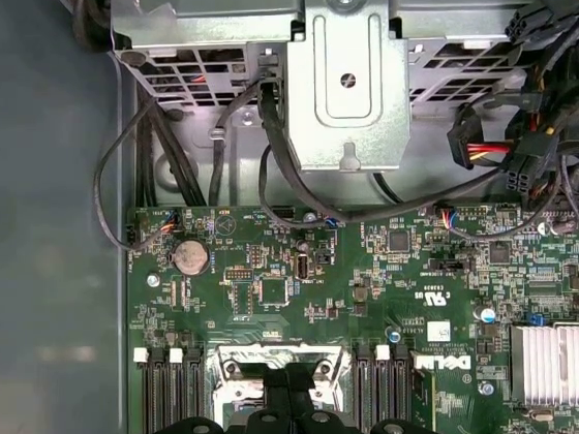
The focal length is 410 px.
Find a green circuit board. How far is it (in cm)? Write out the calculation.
Pixel: (343, 286)
Edge pixels: (127, 317), (508, 333)
Size in pixels = sqrt((508 - 127)^2 + (333 - 317)^2) = 381 px
Physical size: about 22.5 cm
Distance from the camera = focal length * physical size / size in pixels = 410 * 22.5 / 381 = 24.2 cm
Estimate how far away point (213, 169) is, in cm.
26.2
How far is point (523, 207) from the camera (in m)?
0.234
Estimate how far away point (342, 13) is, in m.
0.163
